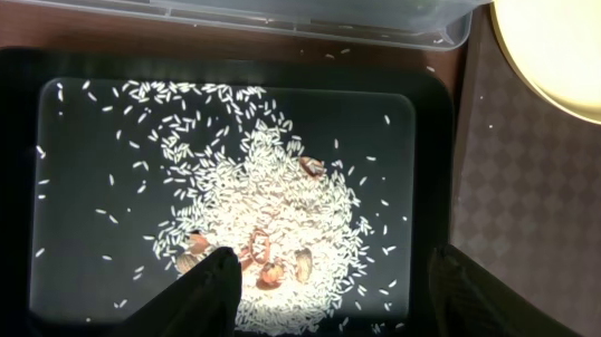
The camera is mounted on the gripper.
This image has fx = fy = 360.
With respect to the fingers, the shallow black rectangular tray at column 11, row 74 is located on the left.
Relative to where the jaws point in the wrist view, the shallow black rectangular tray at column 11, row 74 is 1.4 centimeters up.
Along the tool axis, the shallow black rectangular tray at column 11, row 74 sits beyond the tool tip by 12.9 centimeters.
